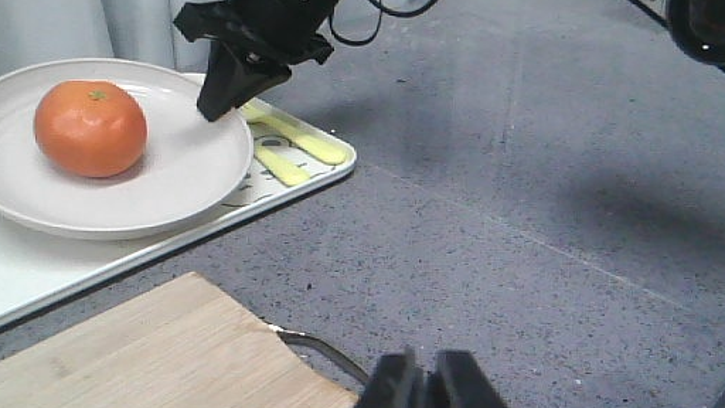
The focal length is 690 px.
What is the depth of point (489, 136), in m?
0.672
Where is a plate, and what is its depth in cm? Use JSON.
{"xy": [194, 160], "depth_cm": 56.3}
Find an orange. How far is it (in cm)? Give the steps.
Location: (88, 122)
Endpoints: (90, 81), (90, 176)
Apparent span = 176 - 81 = 95 px
Real span: about 7.1 cm
Depth = focal length * real span / apparent span = 690 * 7.1 / 95 = 51.6 cm
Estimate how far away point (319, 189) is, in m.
0.569
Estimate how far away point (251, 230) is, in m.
0.515
